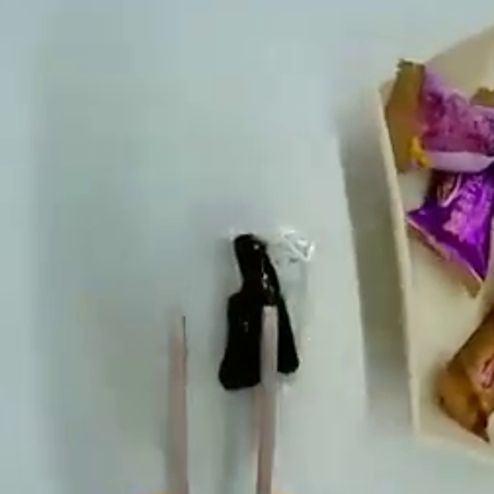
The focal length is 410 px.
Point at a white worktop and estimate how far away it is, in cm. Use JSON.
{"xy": [22, 120], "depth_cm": 14.0}
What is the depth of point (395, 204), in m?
0.115
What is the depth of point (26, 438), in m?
0.143
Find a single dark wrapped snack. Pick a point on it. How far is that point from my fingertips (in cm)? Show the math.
Where the fingertips would meet: pixel (258, 473), depth ≈ 12.8 cm
Single dark wrapped snack: pixel (247, 313), depth ≈ 13.9 cm
Ahead = object depth - fingertip depth = 13.9 - 12.8 = 1.1 cm
Right of the fingertips ≈ -0.4 cm
Down from the fingertips ≈ -5.3 cm
Straight-line distance = √(ahead² + right² + down²) = √(1.1² + (-0.4)² + (-5.3)²) = 5.4 cm
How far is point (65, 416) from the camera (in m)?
0.144
